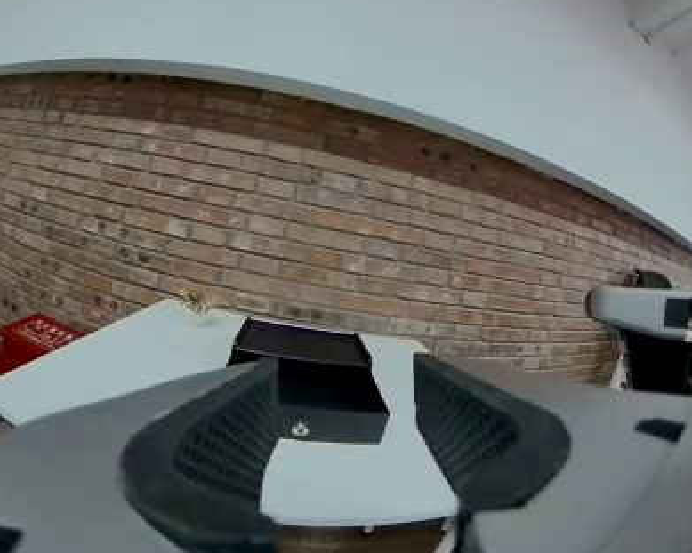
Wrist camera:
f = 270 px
Checking: how far is the point at (258, 107) from my camera right now? Answer: 69.0 cm
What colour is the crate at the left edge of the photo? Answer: Red with white markings
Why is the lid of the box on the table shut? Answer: The lid isn't shut; it is standing open.
How far away from the viewer does the point at (452, 448) sit? Answer: 9.7 cm
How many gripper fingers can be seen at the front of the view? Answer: There are two gripper fingers.
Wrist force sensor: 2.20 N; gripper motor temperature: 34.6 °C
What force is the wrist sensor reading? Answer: The wrist force sensor reads 2.20 N.
The box near (297, 342) or the point at (575, 370), farther from camera? Answer: The point at (575, 370)
Depth of the point at (523, 335) minus depth of the point at (301, 50)? Answer: 39.7 cm
